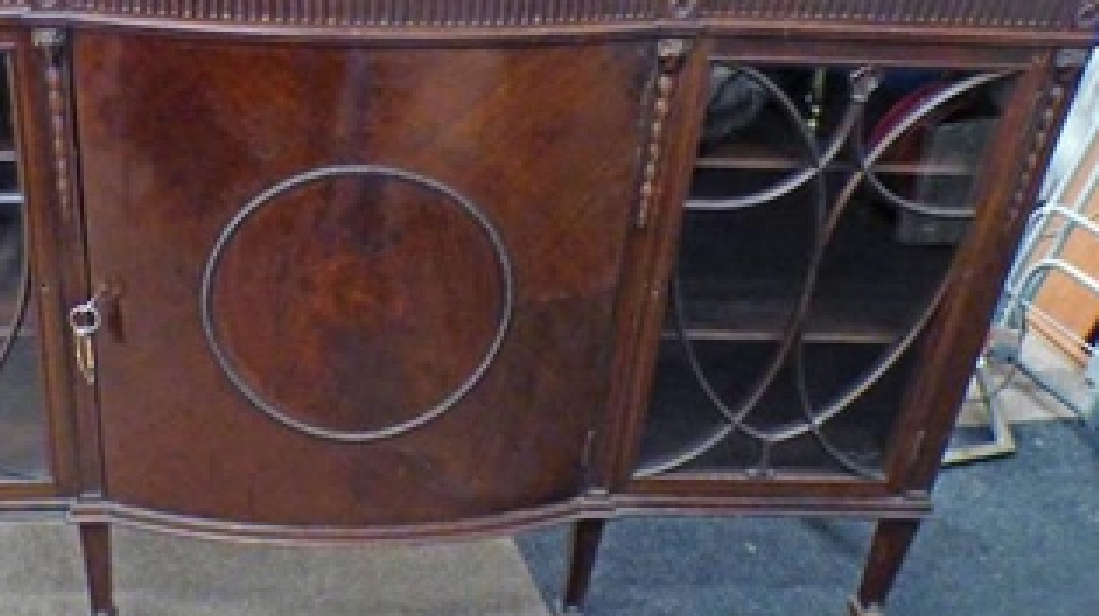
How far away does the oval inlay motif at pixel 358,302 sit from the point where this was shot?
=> 172 cm
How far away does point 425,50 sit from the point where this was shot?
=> 158 cm
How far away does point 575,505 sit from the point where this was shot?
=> 190 cm
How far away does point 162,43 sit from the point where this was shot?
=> 158 cm
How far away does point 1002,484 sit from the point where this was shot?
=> 238 cm
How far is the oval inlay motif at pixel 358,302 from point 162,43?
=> 37 cm
